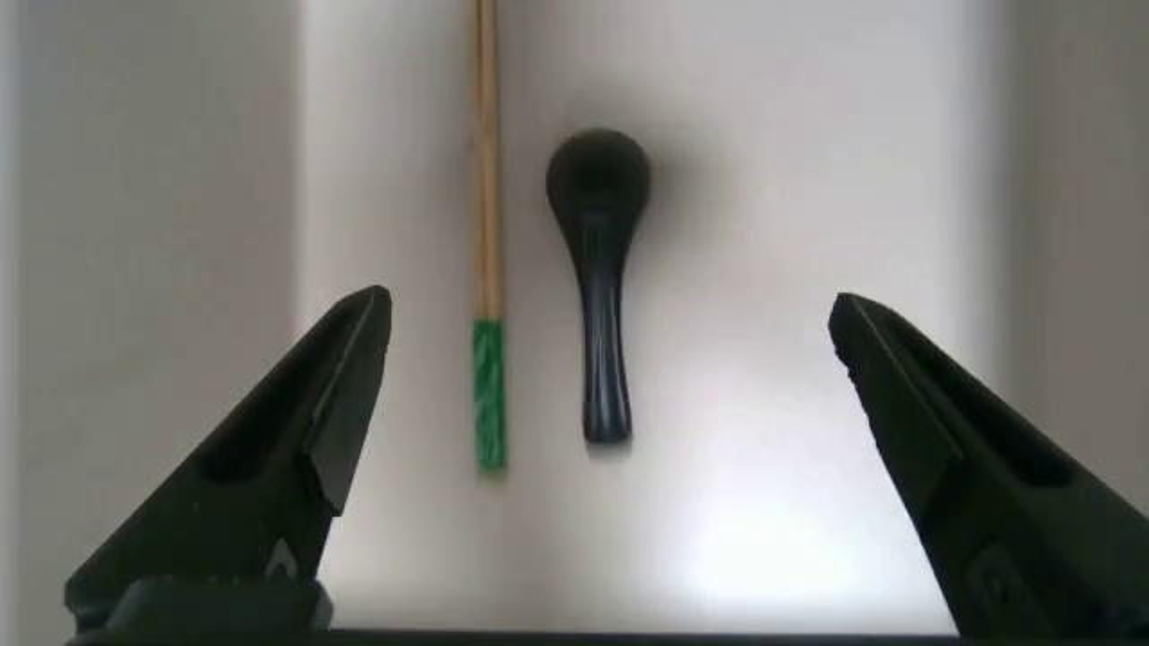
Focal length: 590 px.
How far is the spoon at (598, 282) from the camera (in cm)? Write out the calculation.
Actual span ≈ 14.3 cm
Edges: (598, 130), (598, 445)
Span in the image = 445 − 130 = 315 px
Depth = focal length × actual span / span in the image = 590 × 14.3 / 315 = 26.8 cm
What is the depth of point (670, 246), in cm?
27.5
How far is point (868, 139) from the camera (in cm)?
26.5
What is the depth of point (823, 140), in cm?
26.7
